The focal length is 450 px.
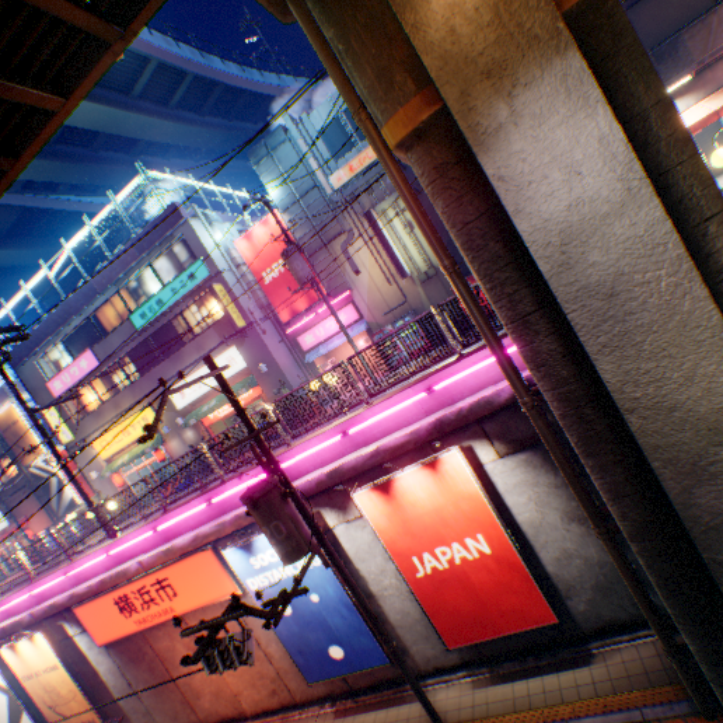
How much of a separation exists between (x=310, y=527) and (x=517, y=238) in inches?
277

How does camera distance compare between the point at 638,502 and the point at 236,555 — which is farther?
the point at 236,555

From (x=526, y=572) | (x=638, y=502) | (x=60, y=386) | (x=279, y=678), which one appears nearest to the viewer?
(x=638, y=502)

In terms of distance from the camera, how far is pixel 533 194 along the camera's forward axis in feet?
20.0

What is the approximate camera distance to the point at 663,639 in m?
7.75

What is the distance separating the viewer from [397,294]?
22289 millimetres

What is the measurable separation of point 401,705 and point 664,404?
10129mm

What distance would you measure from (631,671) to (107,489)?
94.0 ft

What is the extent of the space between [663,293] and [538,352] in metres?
1.67

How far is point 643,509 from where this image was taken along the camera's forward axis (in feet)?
23.1

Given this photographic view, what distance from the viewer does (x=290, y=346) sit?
24.0m

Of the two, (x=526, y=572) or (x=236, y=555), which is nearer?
(x=526, y=572)

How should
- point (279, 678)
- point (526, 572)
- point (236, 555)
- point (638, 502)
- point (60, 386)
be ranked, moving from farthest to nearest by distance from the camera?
point (60, 386) > point (279, 678) > point (236, 555) > point (526, 572) > point (638, 502)

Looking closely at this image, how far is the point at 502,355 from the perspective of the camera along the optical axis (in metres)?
7.35

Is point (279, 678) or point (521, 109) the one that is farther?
point (279, 678)

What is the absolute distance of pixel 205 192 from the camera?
50.3 metres

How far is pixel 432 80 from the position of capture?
20.0 ft

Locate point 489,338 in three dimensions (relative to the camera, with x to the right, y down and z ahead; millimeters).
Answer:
(2024, -355, 7329)

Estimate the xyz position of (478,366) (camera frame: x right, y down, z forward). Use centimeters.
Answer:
(242, 12, 957)

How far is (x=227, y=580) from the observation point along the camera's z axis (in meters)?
12.3

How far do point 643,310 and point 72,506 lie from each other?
38414mm

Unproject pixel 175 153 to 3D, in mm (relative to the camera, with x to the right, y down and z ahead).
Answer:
(-16612, -18409, 39522)

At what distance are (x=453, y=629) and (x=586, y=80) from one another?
418 inches
